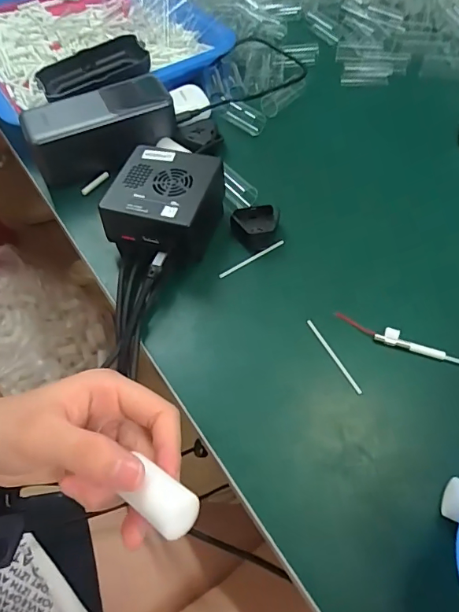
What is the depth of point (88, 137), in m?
0.38
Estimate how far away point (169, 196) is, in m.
0.32
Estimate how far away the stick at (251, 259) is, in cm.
34.9
